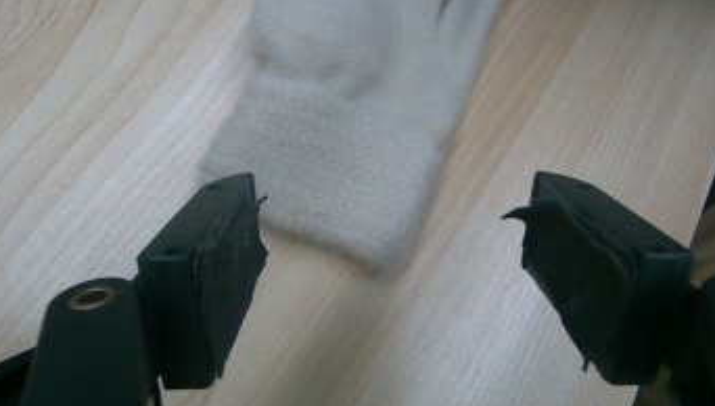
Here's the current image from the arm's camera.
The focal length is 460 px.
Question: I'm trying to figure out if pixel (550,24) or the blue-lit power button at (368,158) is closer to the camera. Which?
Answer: no blue-lit power button in this image

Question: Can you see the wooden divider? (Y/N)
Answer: N

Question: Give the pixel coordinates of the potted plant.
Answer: no potted plant visible

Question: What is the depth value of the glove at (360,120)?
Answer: 163 mm

